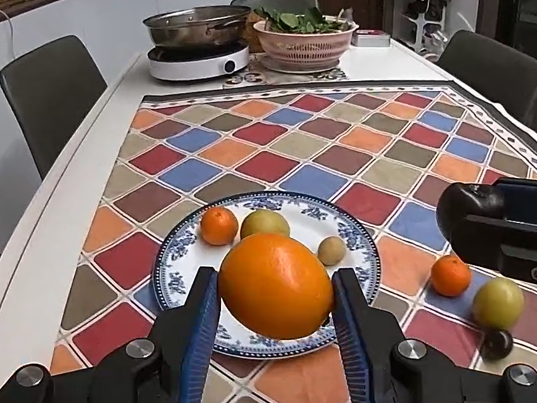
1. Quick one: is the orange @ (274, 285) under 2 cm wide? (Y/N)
N
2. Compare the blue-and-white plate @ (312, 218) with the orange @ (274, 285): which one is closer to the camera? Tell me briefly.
Closer: the orange
